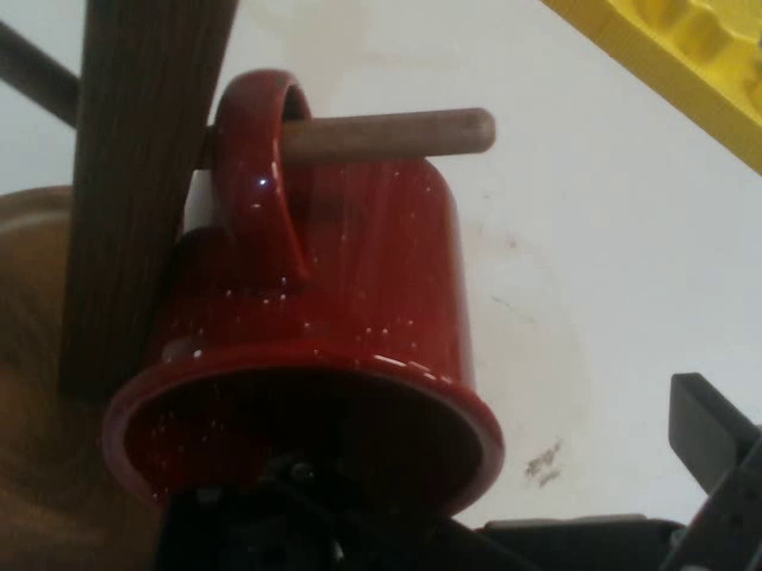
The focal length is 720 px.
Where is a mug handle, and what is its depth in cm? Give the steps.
Location: (263, 98)
Edge pixels: (260, 285), (261, 70)
Apparent size = sqrt((261 - 260)^2 + (285 - 70)^2) = 215 px
Actual size: about 5.0 cm
Distance from the camera = focal length * actual size / apparent size = 720 * 5.0 / 215 = 16.7 cm
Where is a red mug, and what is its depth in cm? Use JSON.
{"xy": [311, 333], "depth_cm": 15.8}
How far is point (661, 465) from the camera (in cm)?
33.9
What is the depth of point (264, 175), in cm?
15.2
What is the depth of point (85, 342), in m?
0.215
